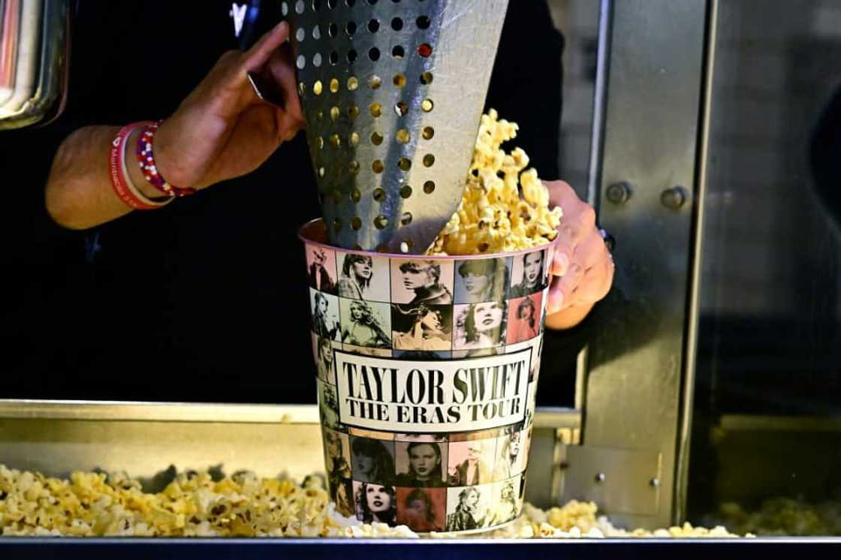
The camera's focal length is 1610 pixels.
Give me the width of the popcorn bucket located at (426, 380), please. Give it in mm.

It's about 200 mm across.

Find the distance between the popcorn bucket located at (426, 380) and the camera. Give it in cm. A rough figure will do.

I'd estimate 115 cm.

